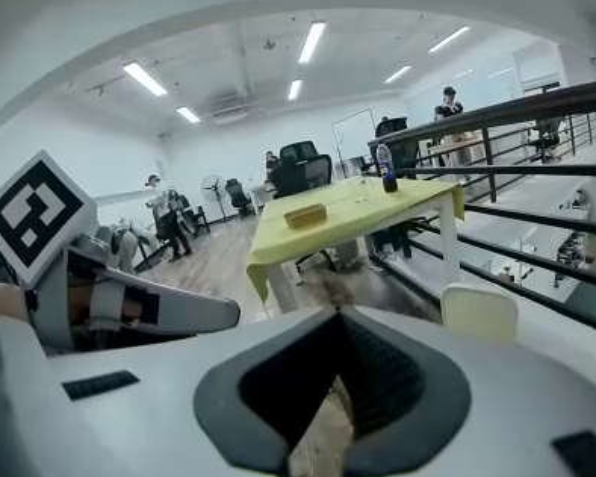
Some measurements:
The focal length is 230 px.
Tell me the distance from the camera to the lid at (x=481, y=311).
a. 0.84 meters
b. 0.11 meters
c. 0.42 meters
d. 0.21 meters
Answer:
c
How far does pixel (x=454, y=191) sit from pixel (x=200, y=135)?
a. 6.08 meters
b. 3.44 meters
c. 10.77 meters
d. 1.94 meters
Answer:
a
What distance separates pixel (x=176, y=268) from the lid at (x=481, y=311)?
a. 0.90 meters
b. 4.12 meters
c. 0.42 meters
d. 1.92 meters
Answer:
b
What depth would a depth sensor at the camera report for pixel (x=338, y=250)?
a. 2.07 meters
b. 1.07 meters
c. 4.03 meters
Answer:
a
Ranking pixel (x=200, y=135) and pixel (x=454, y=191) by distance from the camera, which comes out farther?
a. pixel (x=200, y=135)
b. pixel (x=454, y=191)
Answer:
a
